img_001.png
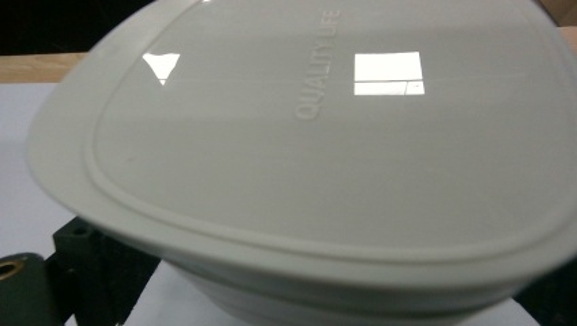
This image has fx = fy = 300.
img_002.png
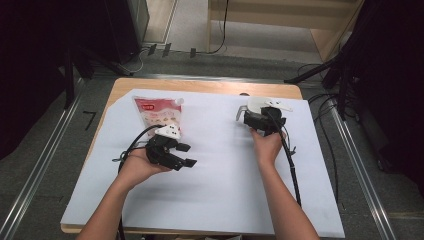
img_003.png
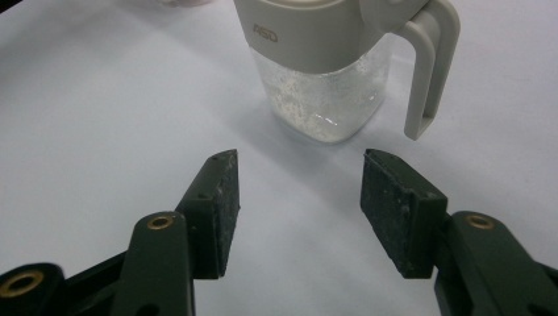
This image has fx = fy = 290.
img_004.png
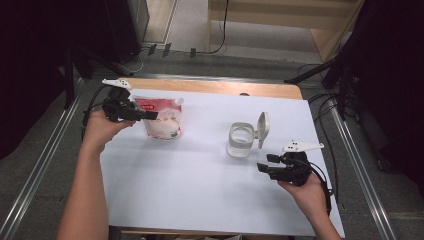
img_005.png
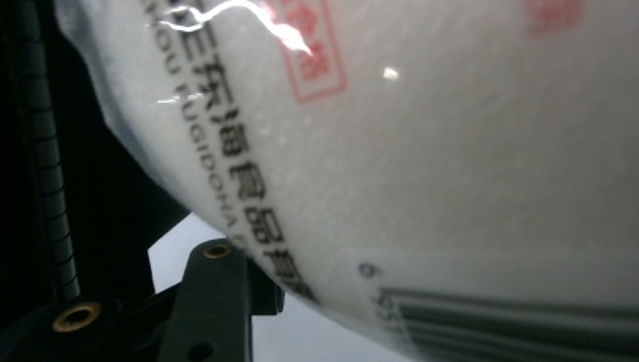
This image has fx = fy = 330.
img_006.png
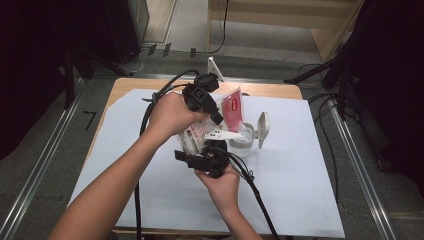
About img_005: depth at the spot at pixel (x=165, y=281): 34 centimeters
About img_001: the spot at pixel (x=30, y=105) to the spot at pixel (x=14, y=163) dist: 8 centimeters
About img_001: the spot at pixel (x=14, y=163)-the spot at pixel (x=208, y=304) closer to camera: The spot at pixel (x=208, y=304)
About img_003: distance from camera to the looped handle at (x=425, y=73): 13 centimeters
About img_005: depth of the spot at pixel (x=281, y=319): 25 centimeters
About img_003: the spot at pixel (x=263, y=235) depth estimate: 17 centimeters
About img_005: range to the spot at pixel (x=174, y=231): 40 centimeters
